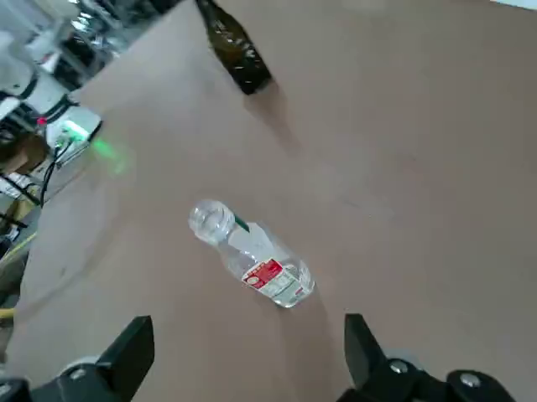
Quick one: is the drink at (254, 255) under 5 inches wide?
Options: No | Yes
=> Yes
